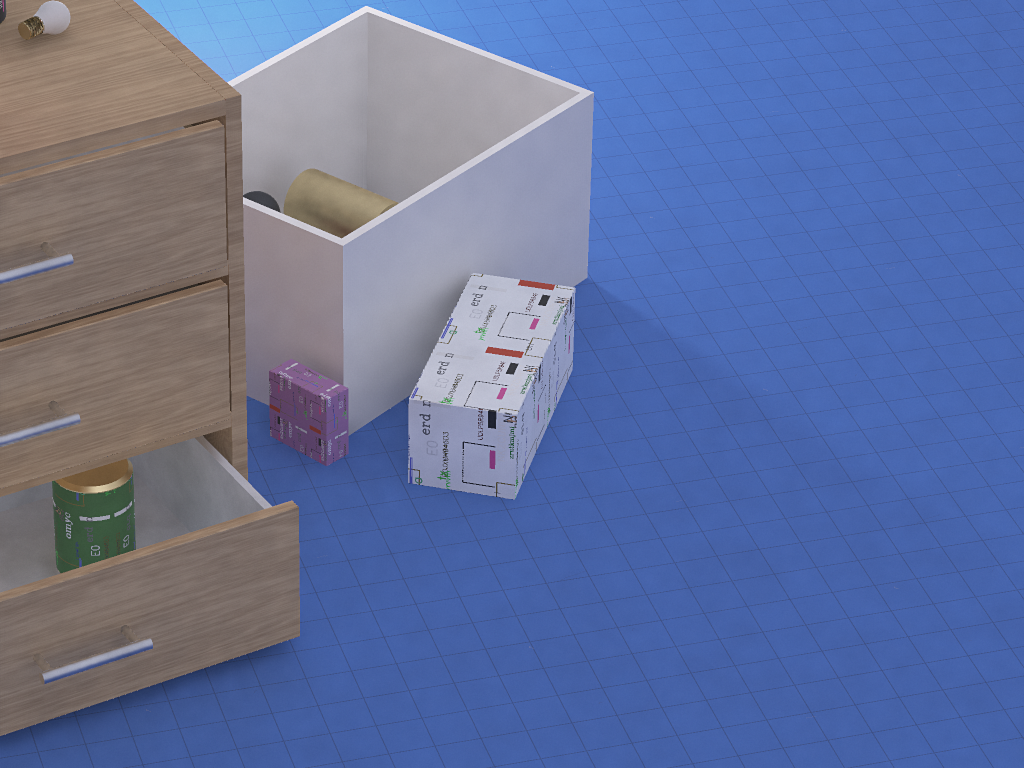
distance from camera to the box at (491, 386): 3.87 m
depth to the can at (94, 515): 3.67 m
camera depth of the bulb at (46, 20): 3.58 m
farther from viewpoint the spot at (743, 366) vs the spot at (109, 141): the spot at (743, 366)
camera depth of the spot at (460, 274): 4.04 m
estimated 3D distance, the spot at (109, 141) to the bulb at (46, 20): 0.18 m
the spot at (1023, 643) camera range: 3.70 m
